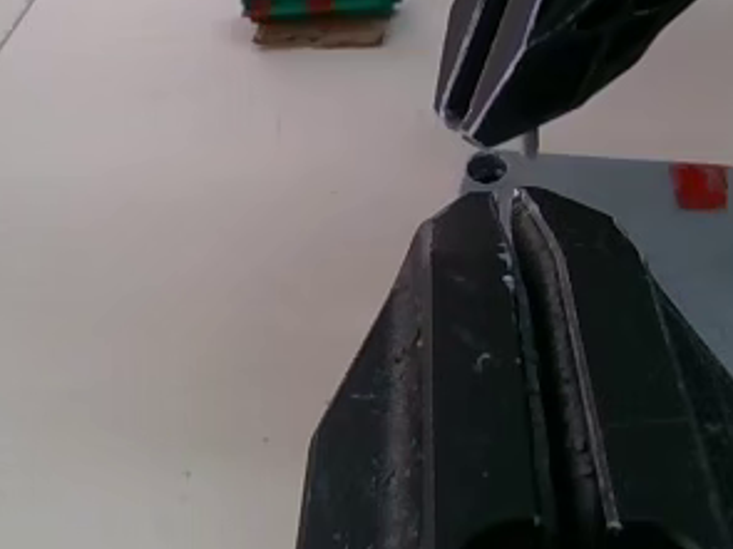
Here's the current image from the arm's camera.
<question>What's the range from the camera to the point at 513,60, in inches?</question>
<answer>5.6 in.</answer>
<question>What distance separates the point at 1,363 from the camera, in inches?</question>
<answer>9.9 in.</answer>
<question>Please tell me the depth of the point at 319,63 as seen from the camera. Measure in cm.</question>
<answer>28.7 cm.</answer>
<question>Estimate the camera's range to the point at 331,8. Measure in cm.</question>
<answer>28.0 cm.</answer>
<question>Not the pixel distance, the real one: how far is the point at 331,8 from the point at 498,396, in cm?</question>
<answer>23.2 cm.</answer>
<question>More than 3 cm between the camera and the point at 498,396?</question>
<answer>Yes.</answer>
